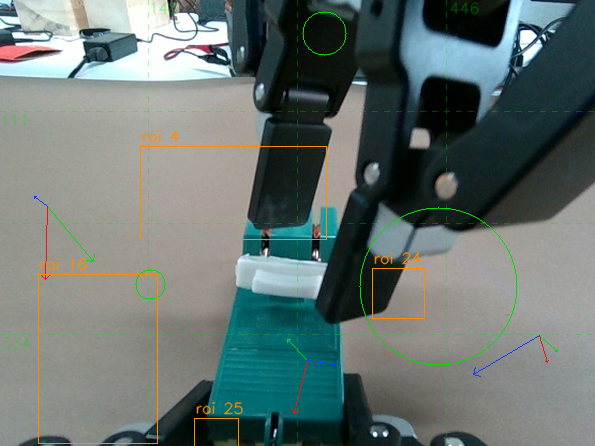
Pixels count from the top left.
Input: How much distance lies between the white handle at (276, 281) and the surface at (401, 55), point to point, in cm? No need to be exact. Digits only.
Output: 8
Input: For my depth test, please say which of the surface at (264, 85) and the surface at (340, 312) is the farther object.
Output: surface at (264, 85)
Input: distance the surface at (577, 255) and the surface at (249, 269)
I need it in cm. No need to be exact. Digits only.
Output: 21
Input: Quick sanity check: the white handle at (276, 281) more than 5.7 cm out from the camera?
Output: yes
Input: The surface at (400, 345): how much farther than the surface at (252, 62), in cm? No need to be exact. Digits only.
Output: 3
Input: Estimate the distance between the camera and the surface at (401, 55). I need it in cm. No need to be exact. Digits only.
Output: 9
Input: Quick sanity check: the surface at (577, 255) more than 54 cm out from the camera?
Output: no
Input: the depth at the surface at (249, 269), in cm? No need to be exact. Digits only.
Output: 14
